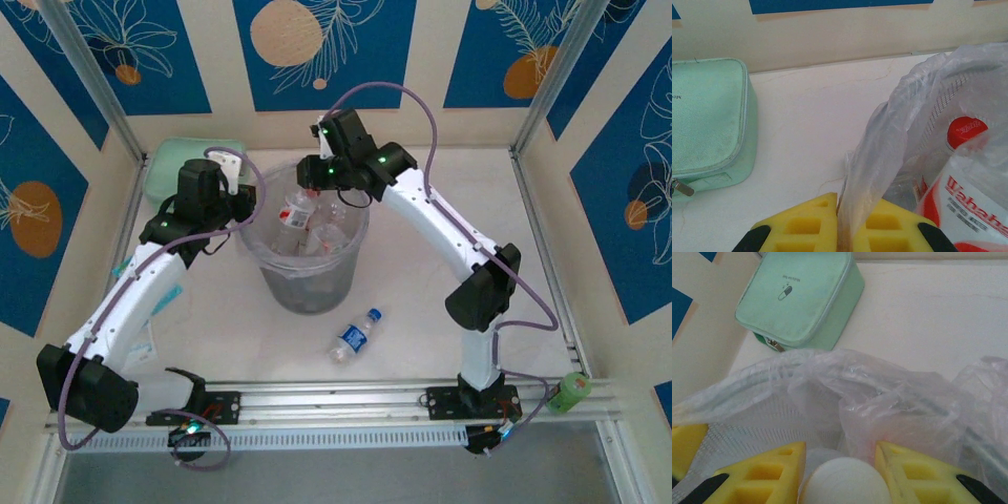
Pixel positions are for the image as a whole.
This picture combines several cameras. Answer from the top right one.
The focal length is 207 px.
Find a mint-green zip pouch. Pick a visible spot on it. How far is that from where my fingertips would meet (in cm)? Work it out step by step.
Where the fingertips would meet: pixel (843, 202), depth ≈ 9.4 cm
Mint-green zip pouch: pixel (704, 120), depth ≈ 31.3 cm
Forward = object depth − fingertip depth = 31.3 − 9.4 = 21.9 cm
Right of the fingertips ≈ -21.0 cm
Down from the fingertips ≈ -4.2 cm
Total distance = √(forward² + right² + down²) = √(21.9² + (-21.0)² + (-4.2)²) = 30.6 cm
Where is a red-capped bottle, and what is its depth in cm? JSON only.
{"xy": [965, 131], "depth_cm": 16.9}
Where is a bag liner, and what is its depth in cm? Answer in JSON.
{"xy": [882, 157], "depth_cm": 7.9}
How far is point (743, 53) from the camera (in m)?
0.464
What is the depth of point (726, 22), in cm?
39.9
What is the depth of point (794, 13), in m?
0.424
